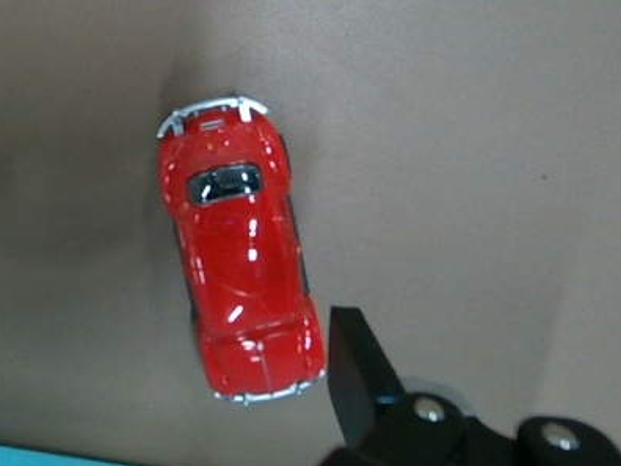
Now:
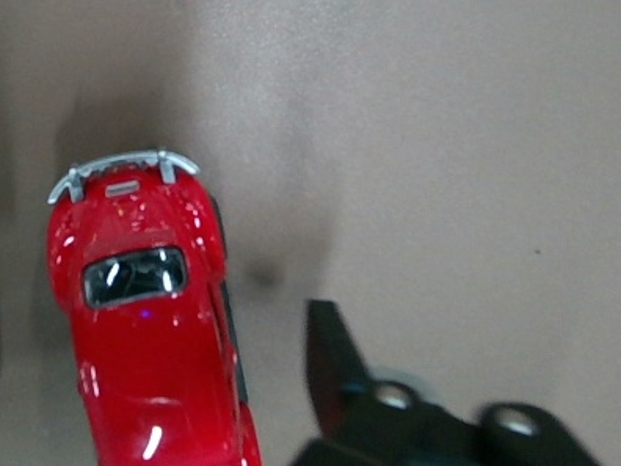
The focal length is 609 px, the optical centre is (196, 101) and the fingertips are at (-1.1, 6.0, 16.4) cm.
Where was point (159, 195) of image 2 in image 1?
[239, 129]
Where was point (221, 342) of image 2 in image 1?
[288, 236]
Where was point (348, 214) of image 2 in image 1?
[385, 145]
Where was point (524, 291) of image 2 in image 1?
[534, 209]
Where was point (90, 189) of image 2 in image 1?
[188, 125]
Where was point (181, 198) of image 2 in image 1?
[256, 132]
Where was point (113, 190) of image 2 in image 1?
[205, 126]
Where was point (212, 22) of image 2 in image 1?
[275, 1]
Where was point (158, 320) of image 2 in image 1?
[241, 216]
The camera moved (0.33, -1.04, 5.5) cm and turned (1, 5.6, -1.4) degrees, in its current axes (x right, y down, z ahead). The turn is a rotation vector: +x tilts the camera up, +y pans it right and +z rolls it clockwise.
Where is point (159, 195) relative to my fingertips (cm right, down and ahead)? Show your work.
Match in image 1: (239, 129)
Lens distortion: small
Corrected for the turn = (239, 129) rotated by (-1, -5.6, 1.4) degrees = (179, 140)
Parallax in y = 140 - 195 = -55 px
Pixels from centre = 140 - 101 = 39 px
Depth = (focal length * move down - pixels from centre * move ahead) / parallax = (609 * (-1.04) - 39 * 5.5) / (-55) = (-633.36 - 214.5) / (-55) = -847.86 / (-55) = 15.4 cm
Right of the camera = (x - centre x) * depth / focal length = (159 - 196) * 15.4 / 609 = -0.9 cm
Down from the camera = (y - centre y) * depth / focal length = (195 - 101) * 15.4 / 609 = 2.4 cm
Offset = (right, down, depth) - fingertips = (-0.9, 2.4, 15.4) - (-1.1, 6.0, 16.4) = (0.2, -3.6, -1.0) cm
Is that point where the fingertips would close? no
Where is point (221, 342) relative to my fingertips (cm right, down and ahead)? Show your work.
Match in image 1: (288, 236)
Lens distortion: small
Corrected for the turn = (288, 236) rotated by (-1, -5.6, 1.4) degrees = (225, 247)
Parallax in y = 247 - 342 = -95 px
Pixels from centre = 247 - 101 = 146 px
Depth = (focal length * move down - pixels from centre * move ahead) / parallax = (609 * (-1.04) - 146 * 5.5) / (-95) = (-633.36 - 803) / (-95) = -1436.36 / (-95) = 15.1 cm
Right of the camera = (x - centre x) * depth / focal length = (221 - 196) * 15.1 / 609 = 0.6 cm
Down from the camera = (y - centre y) * depth / focal length = (342 - 101) * 15.1 / 609 = 6.0 cm
Offset = (right, down, depth) - fingertips = (0.6, 6.0, 15.1) - (-1.1, 6.0, 16.4) = (1.7, 0.0, -1.3) cm
Is that point where the fingertips would close? yes
